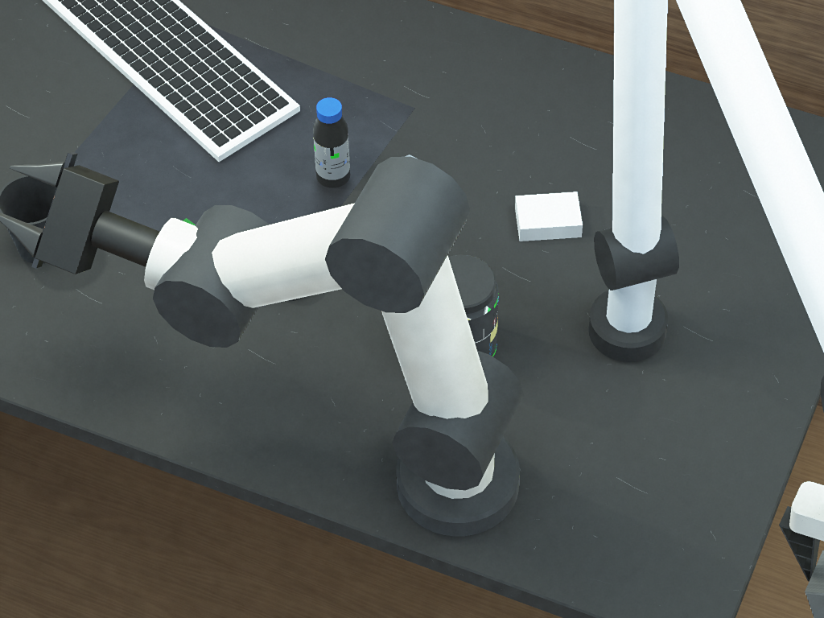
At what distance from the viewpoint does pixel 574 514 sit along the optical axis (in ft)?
7.61

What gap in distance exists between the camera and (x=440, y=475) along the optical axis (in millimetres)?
2234

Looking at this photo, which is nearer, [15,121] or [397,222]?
[397,222]

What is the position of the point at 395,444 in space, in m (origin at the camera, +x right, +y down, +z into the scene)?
(-0.017, 0.142, 2.225)

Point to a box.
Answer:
(548, 216)

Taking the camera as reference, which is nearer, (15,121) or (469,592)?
(15,121)

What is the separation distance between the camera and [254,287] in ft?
7.07

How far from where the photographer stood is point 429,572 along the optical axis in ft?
9.97

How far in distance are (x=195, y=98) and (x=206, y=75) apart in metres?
0.04

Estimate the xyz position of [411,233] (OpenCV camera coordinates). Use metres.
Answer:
(0.000, -0.070, 1.987)

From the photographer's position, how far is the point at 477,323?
2.37 meters

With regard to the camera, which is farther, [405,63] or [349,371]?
[405,63]

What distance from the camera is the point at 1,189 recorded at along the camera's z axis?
8.205 ft

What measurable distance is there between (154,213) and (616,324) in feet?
1.92

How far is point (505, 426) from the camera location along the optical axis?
7.314ft

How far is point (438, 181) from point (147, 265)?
1.201 feet

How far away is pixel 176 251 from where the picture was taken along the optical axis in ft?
7.26

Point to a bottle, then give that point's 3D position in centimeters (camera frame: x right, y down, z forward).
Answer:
[331,144], at (-9.7, -19.7, 254.8)

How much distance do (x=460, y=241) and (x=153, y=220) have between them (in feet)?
1.23
